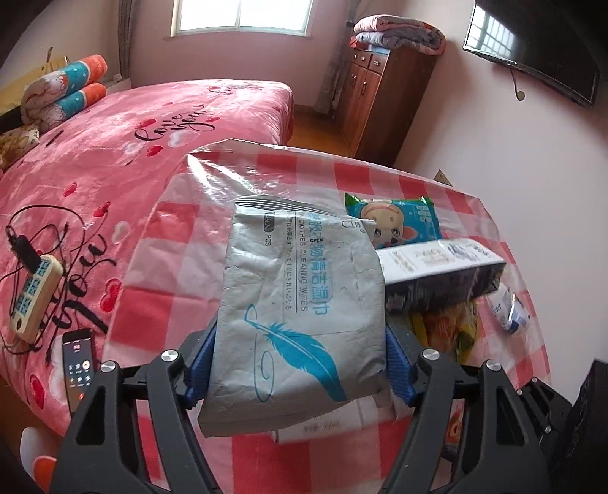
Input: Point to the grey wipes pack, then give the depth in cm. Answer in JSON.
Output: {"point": [300, 304], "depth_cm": 10}
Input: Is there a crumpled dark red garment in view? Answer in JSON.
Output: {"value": false}
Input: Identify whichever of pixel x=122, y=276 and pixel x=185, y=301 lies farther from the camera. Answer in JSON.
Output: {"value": "pixel x=122, y=276"}
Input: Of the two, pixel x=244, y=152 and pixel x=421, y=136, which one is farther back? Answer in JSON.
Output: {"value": "pixel x=421, y=136"}
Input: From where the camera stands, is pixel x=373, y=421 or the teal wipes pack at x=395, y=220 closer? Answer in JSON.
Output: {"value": "pixel x=373, y=421"}
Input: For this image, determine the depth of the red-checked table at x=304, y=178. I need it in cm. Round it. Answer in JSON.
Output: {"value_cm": 31}
